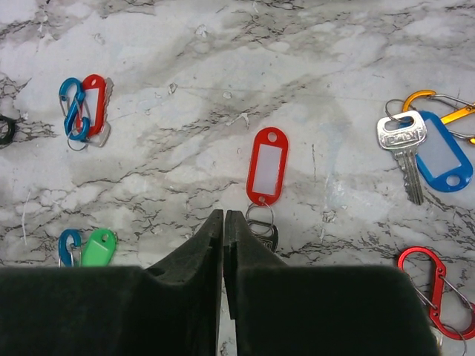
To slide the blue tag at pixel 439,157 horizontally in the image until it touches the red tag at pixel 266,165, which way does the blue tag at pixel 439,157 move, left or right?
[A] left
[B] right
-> A
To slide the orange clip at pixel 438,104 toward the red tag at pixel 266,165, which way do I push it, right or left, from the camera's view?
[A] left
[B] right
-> A
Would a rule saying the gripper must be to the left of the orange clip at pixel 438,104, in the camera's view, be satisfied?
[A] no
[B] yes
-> B
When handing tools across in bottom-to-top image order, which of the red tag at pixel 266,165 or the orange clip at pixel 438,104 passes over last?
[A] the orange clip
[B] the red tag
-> A
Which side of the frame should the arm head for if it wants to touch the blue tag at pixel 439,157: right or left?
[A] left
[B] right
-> B
